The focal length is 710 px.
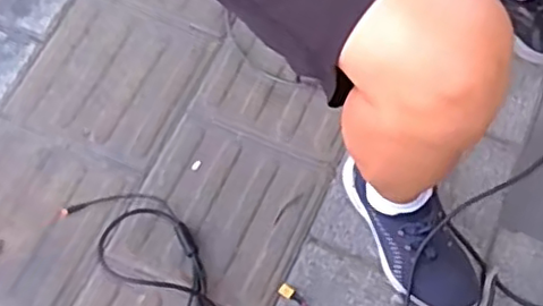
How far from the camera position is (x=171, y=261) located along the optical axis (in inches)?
38.90

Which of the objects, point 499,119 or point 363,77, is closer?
point 363,77

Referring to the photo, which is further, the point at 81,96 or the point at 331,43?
the point at 81,96

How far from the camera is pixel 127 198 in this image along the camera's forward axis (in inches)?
40.84

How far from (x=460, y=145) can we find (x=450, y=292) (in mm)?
382

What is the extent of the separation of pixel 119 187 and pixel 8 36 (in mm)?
308

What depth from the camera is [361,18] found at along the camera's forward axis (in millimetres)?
566

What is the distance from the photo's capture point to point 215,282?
97.3cm

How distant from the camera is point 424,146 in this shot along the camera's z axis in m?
0.597

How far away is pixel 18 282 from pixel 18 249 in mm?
47

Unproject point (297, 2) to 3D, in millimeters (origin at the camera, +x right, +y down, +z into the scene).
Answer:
(23, -128, 613)

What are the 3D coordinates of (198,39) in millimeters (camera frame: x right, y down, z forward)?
(-111, -177, 1136)

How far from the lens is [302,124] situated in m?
1.069

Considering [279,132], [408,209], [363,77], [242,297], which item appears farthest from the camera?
[279,132]

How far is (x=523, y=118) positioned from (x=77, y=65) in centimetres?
68.4

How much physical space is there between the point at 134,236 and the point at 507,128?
56.8 cm

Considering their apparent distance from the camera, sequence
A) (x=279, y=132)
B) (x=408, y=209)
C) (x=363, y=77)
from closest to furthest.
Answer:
1. (x=363, y=77)
2. (x=408, y=209)
3. (x=279, y=132)

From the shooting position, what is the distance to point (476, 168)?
1023 mm

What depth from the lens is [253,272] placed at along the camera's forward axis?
98.6 cm

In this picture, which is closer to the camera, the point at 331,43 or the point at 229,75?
the point at 331,43

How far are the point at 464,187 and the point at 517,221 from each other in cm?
9.0

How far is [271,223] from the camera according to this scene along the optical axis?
3.326 feet

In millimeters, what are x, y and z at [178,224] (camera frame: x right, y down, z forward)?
(-128, 101, 1009)
